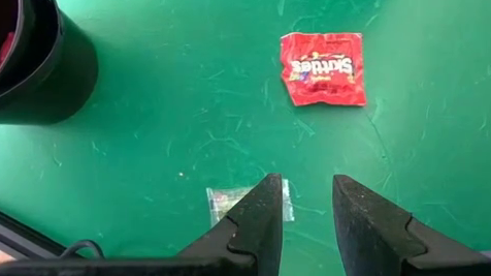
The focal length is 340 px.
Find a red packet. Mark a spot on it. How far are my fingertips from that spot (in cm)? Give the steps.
Where the fingertips would meet: pixel (309, 188), depth ≈ 11.0 cm
Red packet: pixel (320, 56), depth ≈ 31.6 cm
Forward = object depth - fingertip depth = 31.6 - 11.0 = 20.6 cm
Right of the fingertips ≈ 2.9 cm
Down from the fingertips ≈ -8.9 cm
Distance = √(forward² + right² + down²) = √(20.6² + 2.9² + (-8.9)²) = 22.6 cm
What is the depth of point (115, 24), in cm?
34.1
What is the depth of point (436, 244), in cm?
6.3
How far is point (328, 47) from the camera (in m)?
0.320
